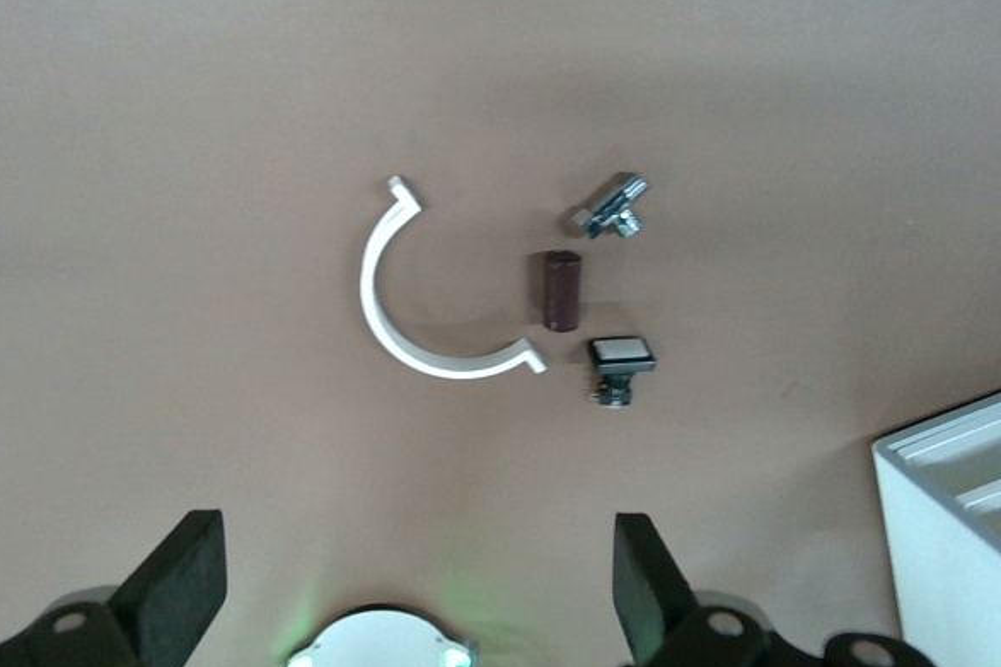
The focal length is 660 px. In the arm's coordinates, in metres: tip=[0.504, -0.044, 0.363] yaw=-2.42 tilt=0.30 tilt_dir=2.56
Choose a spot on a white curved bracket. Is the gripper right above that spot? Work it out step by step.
White curved bracket: pixel (520, 352)
Spot straight below the gripper: (406, 210)
Error right in the picture ≈ 0.089 m
Error up in the picture ≈ -0.128 m
Picture right, in the arm's axes = (cos(yaw), sin(yaw)) = (cos(-2.42), sin(-2.42)) = (-0.751, -0.661)
Picture up, in the arm's axes = (-sin(yaw), cos(yaw)) = (0.661, -0.751)
Move = error right × picture right + error up × picture up = 0.089 × (-0.751, -0.661) + (-0.128) × (0.661, -0.751) = (-0.151, 0.037) m
Target = tip + move = (0.504, -0.044) + (-0.151, 0.037) = (0.353, -0.007) m
Distance to move = √((-0.151)² + 0.037²) = 0.155 m
Lined up (within 0.02 m)? 0.155 ≥ 0.02, so no
